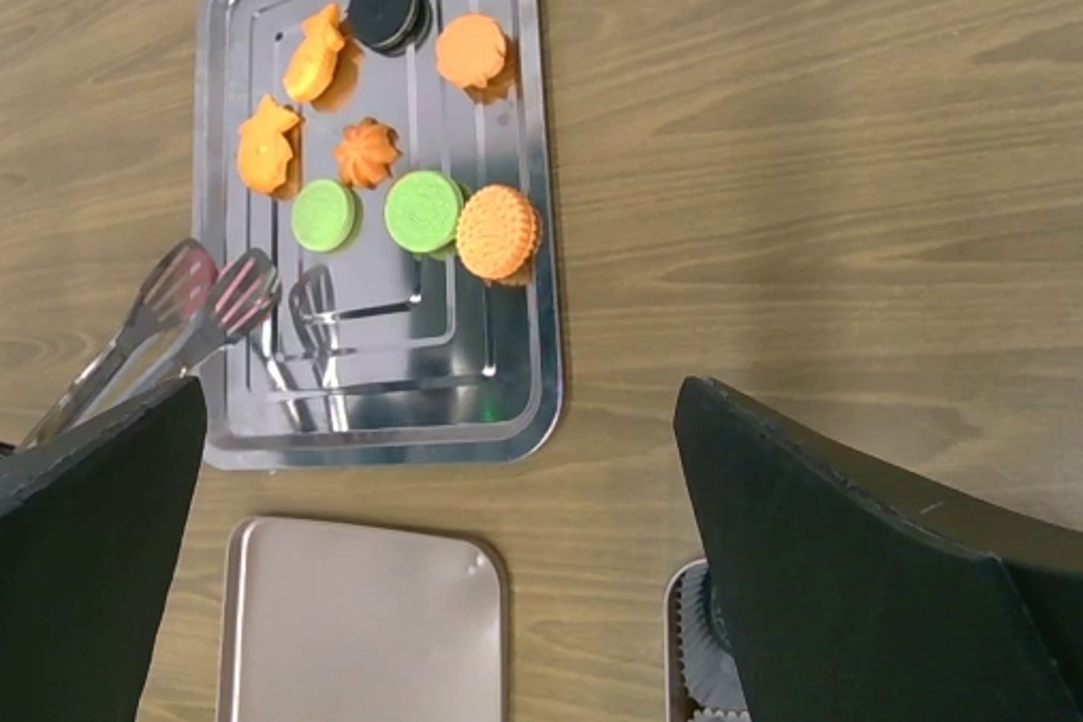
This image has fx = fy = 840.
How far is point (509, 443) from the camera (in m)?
0.416
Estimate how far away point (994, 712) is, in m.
0.068
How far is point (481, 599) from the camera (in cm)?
42.2
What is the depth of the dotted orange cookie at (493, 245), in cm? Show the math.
Actual size ≈ 4.6 cm
Opposite edges: (482, 276), (514, 190)
Size in pixels = √((514 − 482)² + (276 − 190)²) = 92 px
Depth = focal length × actual size ÷ size in pixels = 840 × 4.6 ÷ 92 = 42.0 cm
